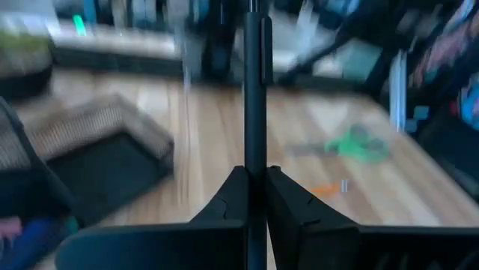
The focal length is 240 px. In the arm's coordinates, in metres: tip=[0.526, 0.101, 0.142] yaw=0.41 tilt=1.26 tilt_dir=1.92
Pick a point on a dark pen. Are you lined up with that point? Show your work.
Dark pen: at (254, 98)
Spot straight below the gripper: (263, 179)
Error right in the image: about -0.011 m
Error up in the image: about 0.011 m
Image right, in the arm's axes = (cos(yaw), sin(yaw)) = (cos(0.41), sin(0.41)) = (0.917, 0.399)
Image up, in the arm's axes = (-sin(yaw), cos(yaw)) = (-0.399, 0.917)
Move = error right * image right + error up * image up = -0.011 * (0.917, 0.399) + 0.011 * (-0.399, 0.917) = (-0.014, 0.006) m
New position = tip + move = (0.526, 0.101) + (-0.014, 0.006) = (0.512, 0.107) m
Distance to move = sqrt((-0.014)^2 + 0.006^2) = 0.015 m
Lined up (within 0.02 m)? 0.015 < 0.02, so yes
